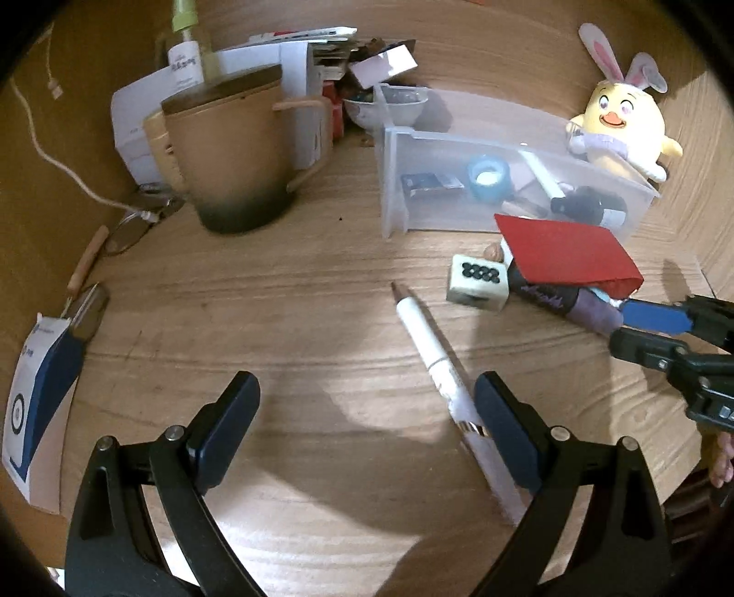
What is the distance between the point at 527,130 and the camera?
0.824 feet

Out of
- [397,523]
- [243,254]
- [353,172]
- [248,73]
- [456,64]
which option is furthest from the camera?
[456,64]

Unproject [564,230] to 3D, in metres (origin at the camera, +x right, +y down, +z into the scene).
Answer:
(0.134, -0.045, 0.154)

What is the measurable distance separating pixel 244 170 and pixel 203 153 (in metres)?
0.031

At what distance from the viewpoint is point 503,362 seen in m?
0.133

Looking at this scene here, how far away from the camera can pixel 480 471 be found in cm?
10.0

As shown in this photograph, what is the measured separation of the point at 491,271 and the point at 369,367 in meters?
0.086

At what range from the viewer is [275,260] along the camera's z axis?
0.587 feet

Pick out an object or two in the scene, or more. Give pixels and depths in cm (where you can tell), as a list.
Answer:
- cable (63, 168)
- mahjong tile (477, 283): 14.5 cm
- yellow plush chick (624, 124)
- red packet (569, 255): 14.0 cm
- white pen (436, 358): 12.8 cm
- purple tube (564, 303): 13.4 cm

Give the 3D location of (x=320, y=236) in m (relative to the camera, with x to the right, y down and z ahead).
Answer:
(-0.033, -0.043, 0.193)

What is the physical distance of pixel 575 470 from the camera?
0.047m

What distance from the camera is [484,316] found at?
0.494ft

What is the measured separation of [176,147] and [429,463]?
23.1 centimetres

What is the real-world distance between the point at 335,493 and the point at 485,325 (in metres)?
0.115

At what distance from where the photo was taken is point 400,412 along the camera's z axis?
119 mm

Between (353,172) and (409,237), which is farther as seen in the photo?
(353,172)

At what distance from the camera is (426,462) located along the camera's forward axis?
0.105m

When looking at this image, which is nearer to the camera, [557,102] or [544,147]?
[544,147]
